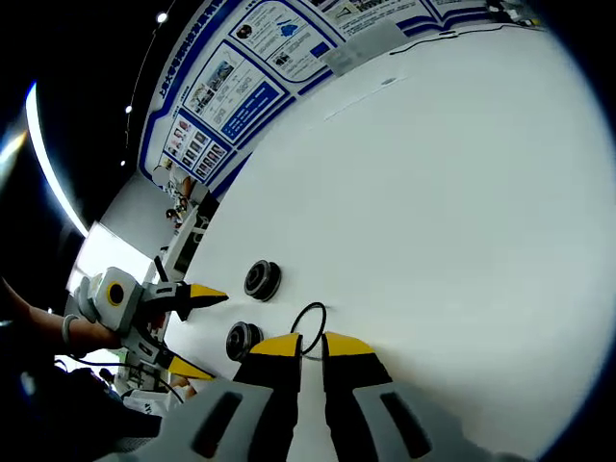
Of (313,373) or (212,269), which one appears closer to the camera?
(313,373)

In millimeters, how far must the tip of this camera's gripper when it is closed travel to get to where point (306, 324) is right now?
28

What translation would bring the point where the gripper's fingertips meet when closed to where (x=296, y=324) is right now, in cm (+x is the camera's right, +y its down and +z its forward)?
(-1.6, 1.0, 3.3)

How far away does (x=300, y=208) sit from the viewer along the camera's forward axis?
259mm

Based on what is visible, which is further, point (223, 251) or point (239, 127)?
point (239, 127)

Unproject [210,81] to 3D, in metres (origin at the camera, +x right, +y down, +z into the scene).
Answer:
(-1.190, -1.845, 1.639)

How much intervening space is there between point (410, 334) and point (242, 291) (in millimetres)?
213

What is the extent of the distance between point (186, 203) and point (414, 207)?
228.3 centimetres

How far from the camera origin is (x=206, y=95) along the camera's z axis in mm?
1806

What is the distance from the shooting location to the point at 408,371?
0.276 ft

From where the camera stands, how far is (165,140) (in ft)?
7.823

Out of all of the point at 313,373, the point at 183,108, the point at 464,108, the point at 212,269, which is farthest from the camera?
the point at 183,108

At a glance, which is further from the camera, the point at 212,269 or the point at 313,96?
the point at 313,96

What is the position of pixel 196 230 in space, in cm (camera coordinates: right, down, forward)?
(-118.7, -8.3, 187.4)

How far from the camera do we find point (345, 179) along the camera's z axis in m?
0.227

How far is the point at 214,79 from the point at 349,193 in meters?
2.567

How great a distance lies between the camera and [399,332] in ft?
0.333

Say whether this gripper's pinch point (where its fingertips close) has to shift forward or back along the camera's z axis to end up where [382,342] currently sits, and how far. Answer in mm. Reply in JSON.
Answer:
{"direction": "back", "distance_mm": 20}

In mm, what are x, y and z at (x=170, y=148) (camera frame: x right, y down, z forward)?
(-2316, -1478, 2532)

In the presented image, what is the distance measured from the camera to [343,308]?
138 millimetres

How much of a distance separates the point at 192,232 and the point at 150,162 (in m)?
2.478

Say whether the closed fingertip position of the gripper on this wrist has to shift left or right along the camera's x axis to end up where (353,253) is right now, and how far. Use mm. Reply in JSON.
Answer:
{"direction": "right", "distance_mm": 29}

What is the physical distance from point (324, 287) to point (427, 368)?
3.98 inches

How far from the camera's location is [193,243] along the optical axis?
1891mm

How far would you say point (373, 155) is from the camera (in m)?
0.214

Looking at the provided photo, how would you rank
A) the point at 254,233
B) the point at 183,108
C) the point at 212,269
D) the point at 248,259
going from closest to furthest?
the point at 248,259
the point at 254,233
the point at 212,269
the point at 183,108

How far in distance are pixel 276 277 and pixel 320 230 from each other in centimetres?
6.5
